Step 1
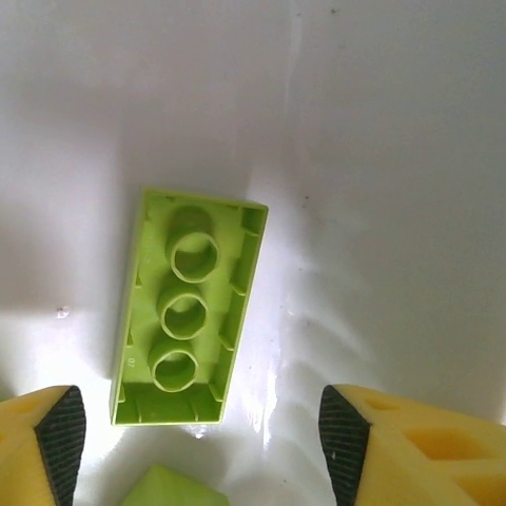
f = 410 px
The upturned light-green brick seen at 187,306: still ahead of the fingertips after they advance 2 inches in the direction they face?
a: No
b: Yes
a
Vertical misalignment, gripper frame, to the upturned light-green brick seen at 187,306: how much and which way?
up 0.5 inches
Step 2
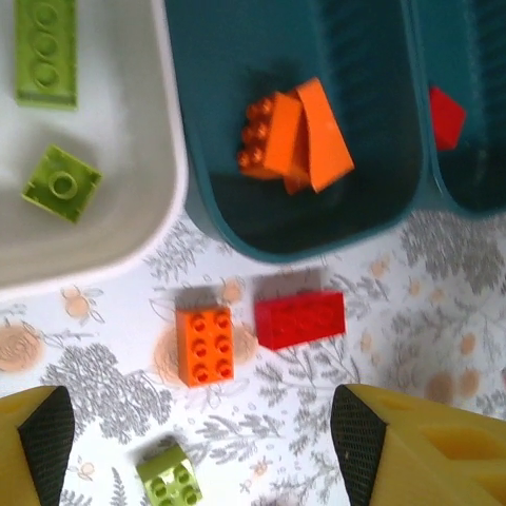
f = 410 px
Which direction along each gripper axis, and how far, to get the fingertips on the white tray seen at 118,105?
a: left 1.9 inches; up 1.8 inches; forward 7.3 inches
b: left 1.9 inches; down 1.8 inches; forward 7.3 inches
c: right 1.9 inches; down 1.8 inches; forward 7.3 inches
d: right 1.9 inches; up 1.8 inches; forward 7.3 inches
a
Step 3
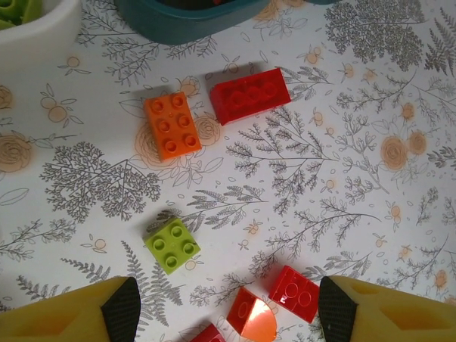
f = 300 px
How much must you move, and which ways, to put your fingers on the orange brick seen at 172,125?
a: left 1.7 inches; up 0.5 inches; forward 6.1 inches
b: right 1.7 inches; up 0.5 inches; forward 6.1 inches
a
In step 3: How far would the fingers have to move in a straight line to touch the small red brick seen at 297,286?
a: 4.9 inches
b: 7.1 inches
b
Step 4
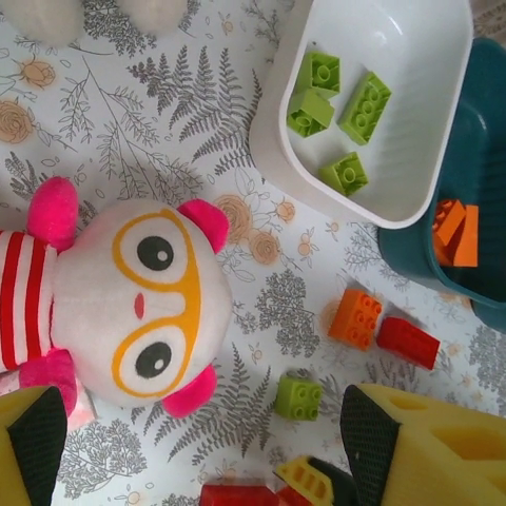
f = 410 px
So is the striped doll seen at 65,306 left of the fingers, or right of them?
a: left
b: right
a
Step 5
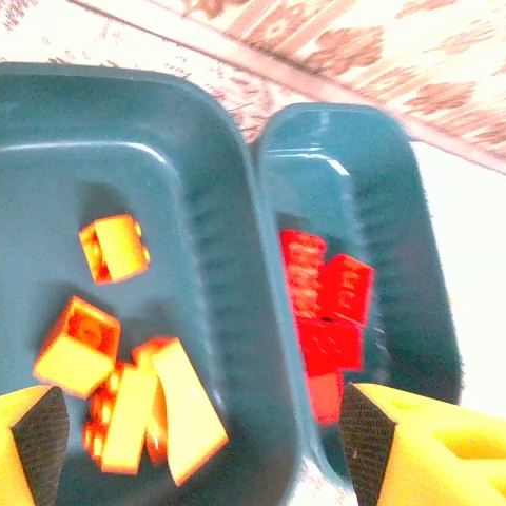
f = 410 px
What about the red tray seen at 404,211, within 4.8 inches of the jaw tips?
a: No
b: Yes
a
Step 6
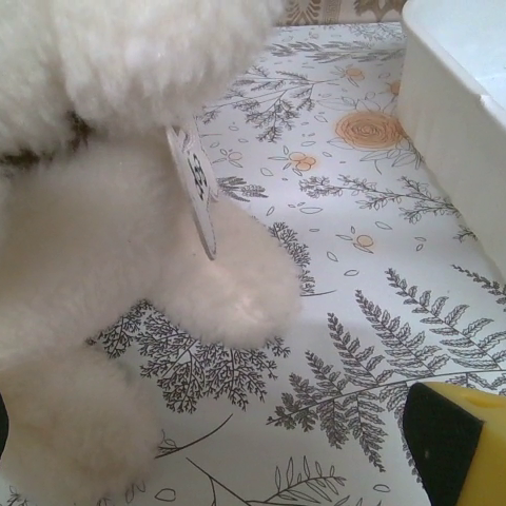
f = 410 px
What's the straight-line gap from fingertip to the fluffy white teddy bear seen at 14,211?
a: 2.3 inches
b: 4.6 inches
a
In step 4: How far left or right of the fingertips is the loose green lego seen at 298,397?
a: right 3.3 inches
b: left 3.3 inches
a
